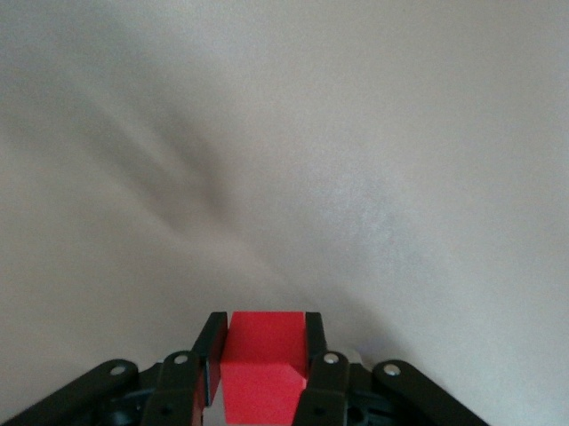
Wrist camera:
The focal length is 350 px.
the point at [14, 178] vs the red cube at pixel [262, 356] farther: point at [14, 178]
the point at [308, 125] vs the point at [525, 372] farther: point at [525, 372]
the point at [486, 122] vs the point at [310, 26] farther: point at [486, 122]
